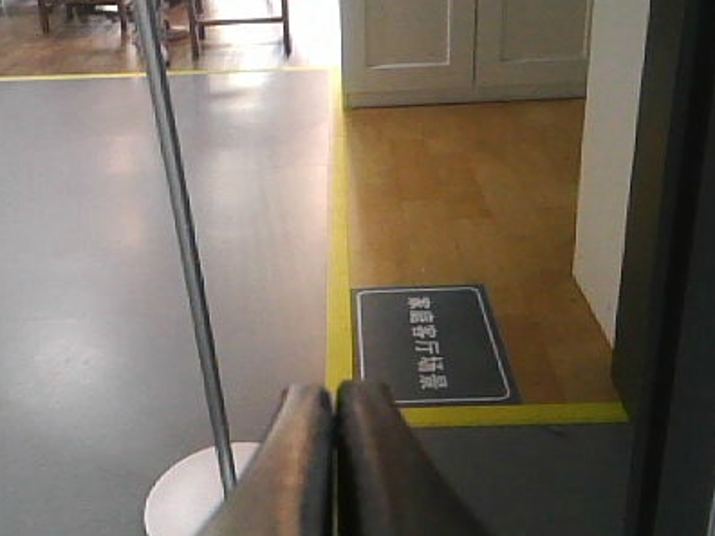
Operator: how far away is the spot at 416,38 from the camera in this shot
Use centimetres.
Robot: 310.7 centimetres
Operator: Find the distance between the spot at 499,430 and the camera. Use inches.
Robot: 62.5 inches
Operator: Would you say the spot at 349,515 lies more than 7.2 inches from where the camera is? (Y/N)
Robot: N
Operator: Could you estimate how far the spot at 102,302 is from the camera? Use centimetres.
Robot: 202.7 centimetres
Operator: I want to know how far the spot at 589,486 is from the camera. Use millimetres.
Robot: 1463 millimetres
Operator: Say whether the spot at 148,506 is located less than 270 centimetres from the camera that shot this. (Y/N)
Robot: Y
